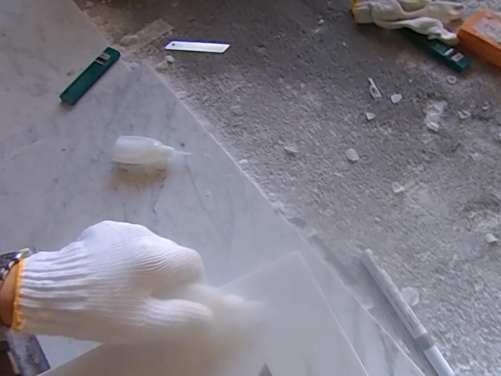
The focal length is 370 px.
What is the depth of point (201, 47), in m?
0.612
